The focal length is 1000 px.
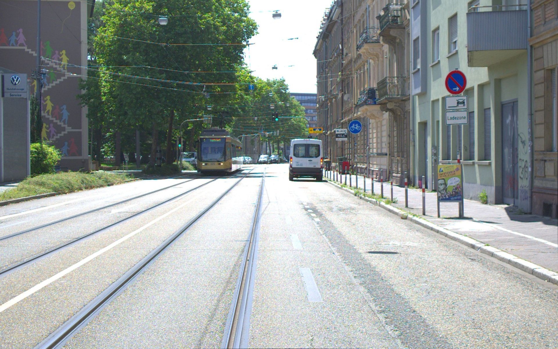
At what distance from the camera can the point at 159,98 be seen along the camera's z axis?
70303 mm

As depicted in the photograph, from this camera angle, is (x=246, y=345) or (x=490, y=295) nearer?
(x=246, y=345)

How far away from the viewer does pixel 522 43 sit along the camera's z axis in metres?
24.1

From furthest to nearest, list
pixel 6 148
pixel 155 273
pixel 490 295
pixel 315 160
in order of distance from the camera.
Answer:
pixel 315 160
pixel 6 148
pixel 155 273
pixel 490 295

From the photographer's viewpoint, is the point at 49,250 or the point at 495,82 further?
the point at 495,82

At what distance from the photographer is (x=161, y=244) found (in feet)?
55.9

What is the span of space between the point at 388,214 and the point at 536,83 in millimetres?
5120

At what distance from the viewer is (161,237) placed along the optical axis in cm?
1827

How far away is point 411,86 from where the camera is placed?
156 ft

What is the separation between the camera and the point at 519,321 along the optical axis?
935 centimetres

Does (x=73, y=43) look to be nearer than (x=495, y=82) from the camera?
No

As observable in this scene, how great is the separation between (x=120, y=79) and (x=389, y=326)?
70117 millimetres

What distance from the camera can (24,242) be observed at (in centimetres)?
1710

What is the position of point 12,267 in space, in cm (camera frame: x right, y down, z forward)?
(-355, 128, 1332)

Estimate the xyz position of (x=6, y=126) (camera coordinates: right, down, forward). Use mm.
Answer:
(-13778, -2268, 50764)

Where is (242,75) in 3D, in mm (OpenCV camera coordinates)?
(-2764, -7495, 78595)

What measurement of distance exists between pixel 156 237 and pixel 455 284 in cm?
764

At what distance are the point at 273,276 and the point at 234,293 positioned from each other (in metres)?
1.59

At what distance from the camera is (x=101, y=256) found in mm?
14545

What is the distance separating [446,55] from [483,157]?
9.12 metres

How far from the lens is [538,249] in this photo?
15676 mm

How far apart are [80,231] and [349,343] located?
1234cm

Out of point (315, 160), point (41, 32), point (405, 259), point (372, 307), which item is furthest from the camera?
point (41, 32)
